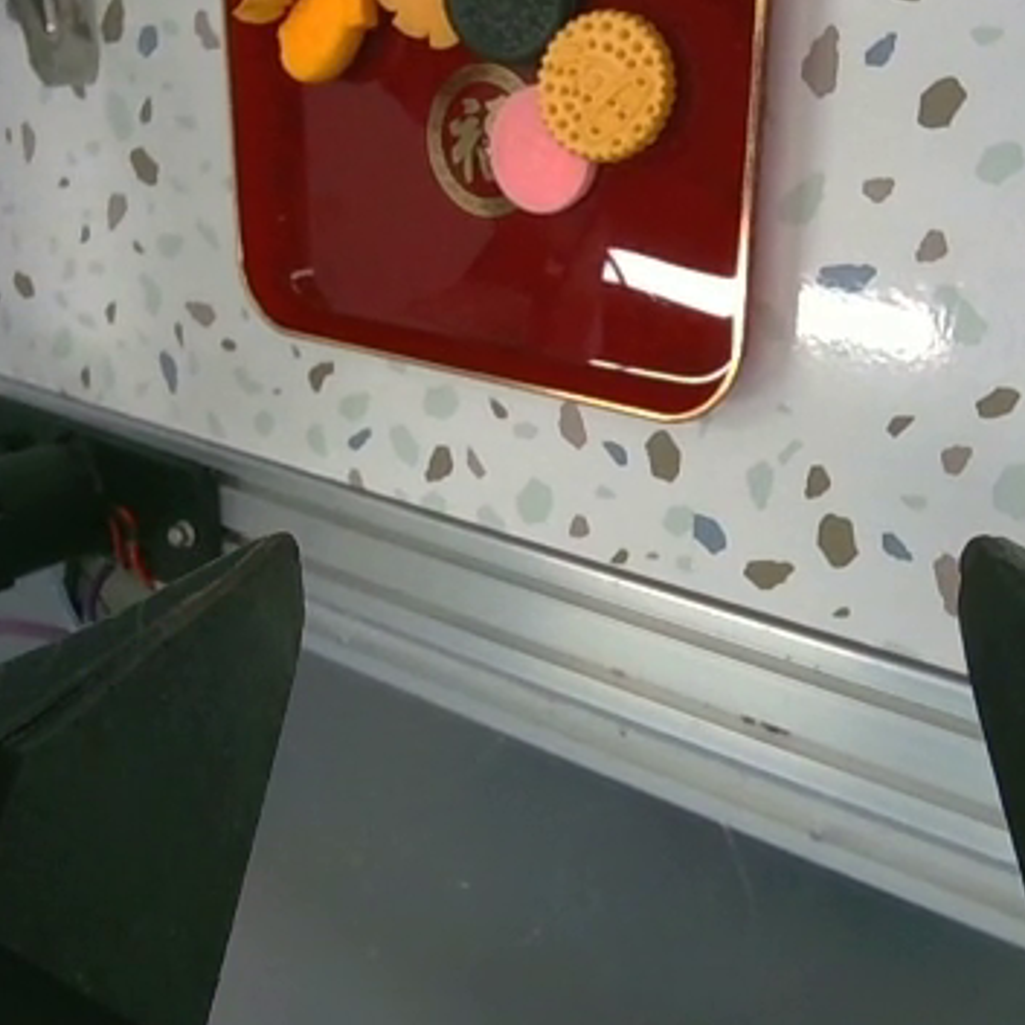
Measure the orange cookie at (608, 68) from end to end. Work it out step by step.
Real size: about 4.8 cm
Opposite edges: (608, 10), (608, 161)
Size in the image = 161 - 10 = 151 px
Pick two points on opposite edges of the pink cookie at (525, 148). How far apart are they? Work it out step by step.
Real size: about 4.5 cm
Opposite edges: (496, 108), (568, 207)
Size in the image = sqrt((568 - 496)^2 + (207 - 108)^2) = 122 px
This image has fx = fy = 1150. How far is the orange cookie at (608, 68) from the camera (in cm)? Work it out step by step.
Depth = focal length * real size / size in the image = 1150 * 4.8 / 151 = 36.6 cm
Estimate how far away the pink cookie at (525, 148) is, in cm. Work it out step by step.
Depth = focal length * real size / size in the image = 1150 * 4.5 / 122 = 42.4 cm
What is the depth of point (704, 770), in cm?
43.8
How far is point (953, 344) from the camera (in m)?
0.349
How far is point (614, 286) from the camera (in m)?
0.408
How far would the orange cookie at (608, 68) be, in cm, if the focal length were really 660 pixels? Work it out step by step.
Depth = focal length * real size / size in the image = 660 * 4.8 / 151 = 21.0 cm
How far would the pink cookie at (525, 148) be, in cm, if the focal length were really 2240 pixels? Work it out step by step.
Depth = focal length * real size / size in the image = 2240 * 4.5 / 122 = 82.6 cm
